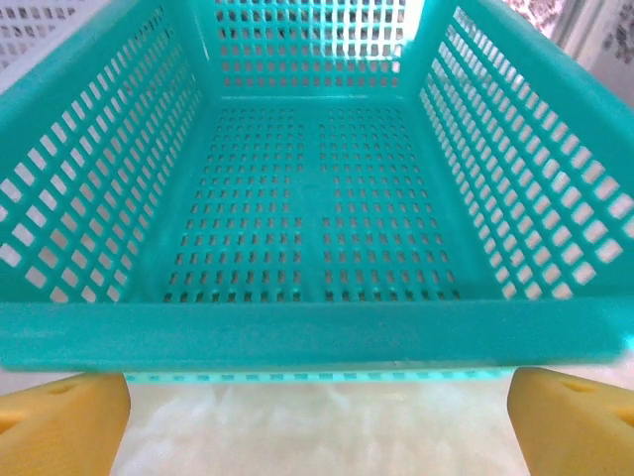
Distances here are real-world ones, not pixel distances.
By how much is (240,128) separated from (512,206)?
233 millimetres

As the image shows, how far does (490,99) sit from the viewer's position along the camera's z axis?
9.56 inches

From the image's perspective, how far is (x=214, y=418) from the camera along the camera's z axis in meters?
0.176

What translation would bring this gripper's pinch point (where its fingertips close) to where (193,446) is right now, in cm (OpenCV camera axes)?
(-5.4, 5.3, 7.4)

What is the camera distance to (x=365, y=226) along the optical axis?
0.256m

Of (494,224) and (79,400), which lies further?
(494,224)

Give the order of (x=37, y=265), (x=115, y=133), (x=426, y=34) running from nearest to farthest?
(x=37, y=265)
(x=115, y=133)
(x=426, y=34)

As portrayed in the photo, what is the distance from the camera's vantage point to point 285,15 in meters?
0.336

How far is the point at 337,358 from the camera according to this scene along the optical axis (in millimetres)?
85

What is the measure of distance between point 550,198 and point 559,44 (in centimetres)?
34.5

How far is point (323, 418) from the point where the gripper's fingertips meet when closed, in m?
0.094

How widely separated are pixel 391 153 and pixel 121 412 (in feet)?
0.889

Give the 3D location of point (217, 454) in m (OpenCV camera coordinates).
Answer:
(-0.043, 0.091, 0.166)

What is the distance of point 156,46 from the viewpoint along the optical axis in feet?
0.910

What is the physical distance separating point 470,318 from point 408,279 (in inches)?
5.37

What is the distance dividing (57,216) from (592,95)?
23.9 cm

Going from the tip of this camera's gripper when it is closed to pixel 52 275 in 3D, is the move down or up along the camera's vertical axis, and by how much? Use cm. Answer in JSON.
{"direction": "up", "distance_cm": 2.2}

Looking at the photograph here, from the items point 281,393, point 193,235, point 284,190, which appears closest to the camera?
point 281,393

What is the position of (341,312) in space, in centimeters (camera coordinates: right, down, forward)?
(0.6, 1.7, 9.3)

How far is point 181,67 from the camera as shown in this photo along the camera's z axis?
1.034 feet

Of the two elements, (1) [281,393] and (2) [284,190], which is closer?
(1) [281,393]

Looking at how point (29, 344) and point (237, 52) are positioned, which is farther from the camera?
point (237, 52)

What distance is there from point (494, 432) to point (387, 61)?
314 millimetres

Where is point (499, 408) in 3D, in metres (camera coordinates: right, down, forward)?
(0.085, 0.077, 0.180)

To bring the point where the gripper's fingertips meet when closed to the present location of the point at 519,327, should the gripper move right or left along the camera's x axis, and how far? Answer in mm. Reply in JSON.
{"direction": "right", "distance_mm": 47}

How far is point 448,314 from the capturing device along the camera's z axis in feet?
0.304

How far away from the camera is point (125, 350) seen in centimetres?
8.4
